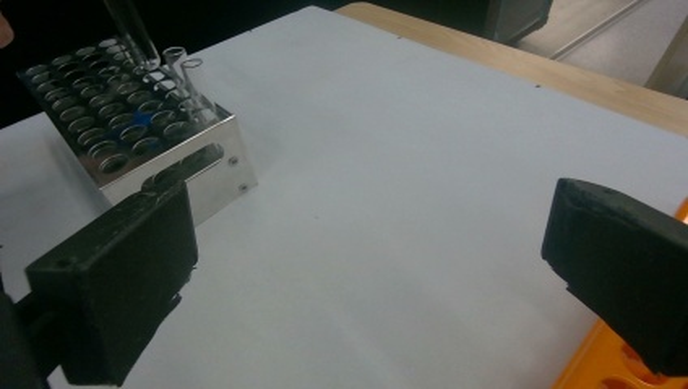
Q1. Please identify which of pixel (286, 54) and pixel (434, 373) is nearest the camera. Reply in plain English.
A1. Pixel (434, 373) is nearer the lens.

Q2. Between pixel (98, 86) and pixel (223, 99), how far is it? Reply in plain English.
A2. It's about 13.1 centimetres.

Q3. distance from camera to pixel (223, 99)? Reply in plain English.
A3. Approximately 41.5 centimetres.

